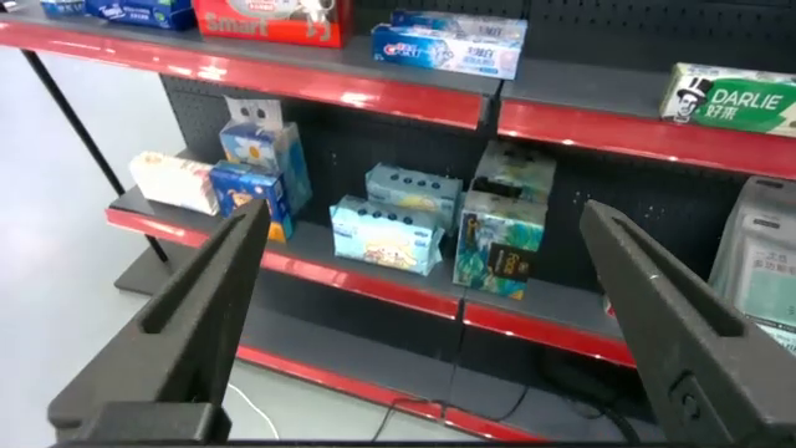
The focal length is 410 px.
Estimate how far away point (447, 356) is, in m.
1.072
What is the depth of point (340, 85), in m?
0.540
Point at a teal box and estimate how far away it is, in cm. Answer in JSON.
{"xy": [501, 232], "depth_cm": 66.6}
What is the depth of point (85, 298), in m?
1.363
